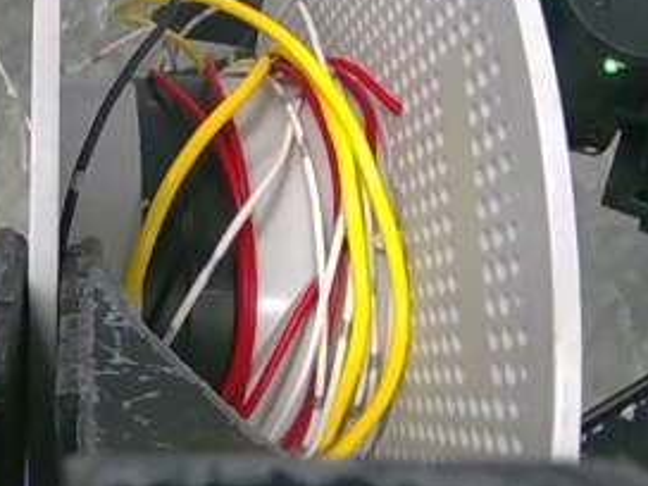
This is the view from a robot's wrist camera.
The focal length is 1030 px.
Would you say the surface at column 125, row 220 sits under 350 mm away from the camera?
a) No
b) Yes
b
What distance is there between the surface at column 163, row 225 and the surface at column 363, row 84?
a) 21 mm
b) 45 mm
b
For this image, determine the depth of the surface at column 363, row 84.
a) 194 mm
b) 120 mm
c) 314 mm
a
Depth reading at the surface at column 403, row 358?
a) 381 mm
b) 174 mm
b
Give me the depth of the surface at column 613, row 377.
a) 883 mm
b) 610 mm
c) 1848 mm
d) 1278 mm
b
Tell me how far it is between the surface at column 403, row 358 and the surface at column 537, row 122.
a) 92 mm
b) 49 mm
b
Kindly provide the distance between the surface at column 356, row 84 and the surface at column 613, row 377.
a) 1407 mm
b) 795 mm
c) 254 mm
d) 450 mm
d
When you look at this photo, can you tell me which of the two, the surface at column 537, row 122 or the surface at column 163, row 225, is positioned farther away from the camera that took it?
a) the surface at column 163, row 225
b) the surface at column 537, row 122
a
